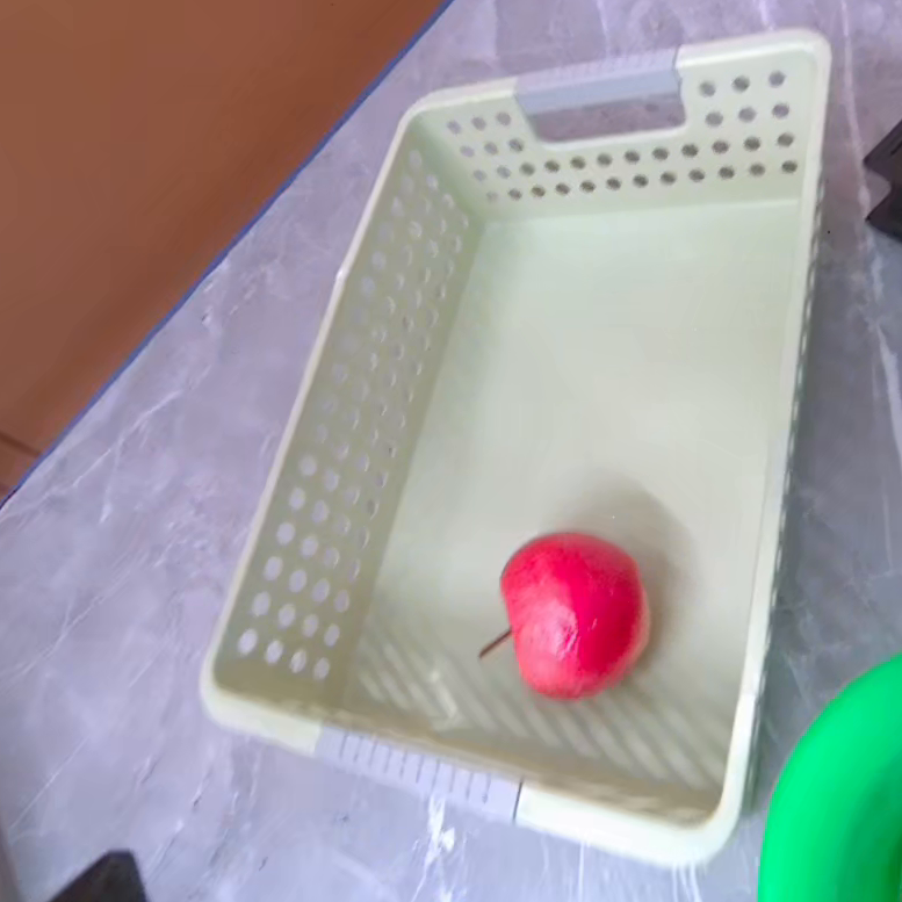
(1) How far should the jaws open to grab the red apple at (575, 599)? A rough figure will do.
Solution: 5 centimetres
(2) Length of the straight line joining the pale-green holed bin at (560, 347) and the red apple at (575, 599)? A rough figure will do.
Solution: 16 centimetres
(3) Which one is more distant from the lens: the red apple at (575, 599) or the pale-green holed bin at (560, 347)?
Solution: the pale-green holed bin
